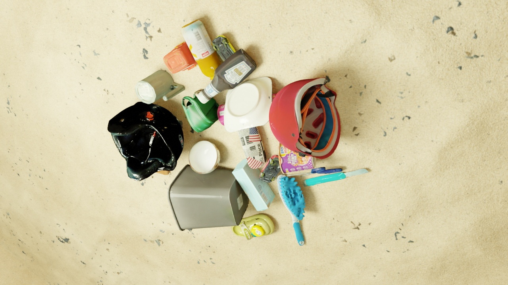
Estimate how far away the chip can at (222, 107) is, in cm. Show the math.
Opposite edges: (220, 122), (274, 94)
Actual size parallel to the image plane ≈ 18.7 cm
Apparent size = √((274 - 220)² + (122 - 94)²) = 61 px
Focal length ≈ 360 px
Distance = focal length × actual size / apparent size = 360 × 18.7 / 61 = 110.4 cm
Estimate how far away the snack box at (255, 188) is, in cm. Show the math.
Opposite edges: (239, 162), (268, 207)
Actual size parallel to the image plane ≈ 18.3 cm
Apparent size = √((268 - 239)² + (207 - 162)²) = 54 px
Distance = focal length × actual size / apparent size = 360 × 18.3 / 54 = 122.0 cm
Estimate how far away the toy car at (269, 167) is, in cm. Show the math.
Opposite edges: (278, 155), (262, 180)
Actual size parallel to the image plane ≈ 9.7 cm
Apparent size = √((278 - 262)² + (180 - 155)²) = 30 px
Distance = focal length × actual size / apparent size = 360 × 9.7 / 30 = 116.4 cm
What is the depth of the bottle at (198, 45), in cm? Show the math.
Opposite edges: (187, 23), (213, 77)
Actual size parallel to the image plane ≈ 17.6 cm
Apparent size = √((213 - 187)² + (77 - 23)²) = 60 px
Distance = focal length × actual size / apparent size = 360 × 17.6 / 60 = 105.6 cm
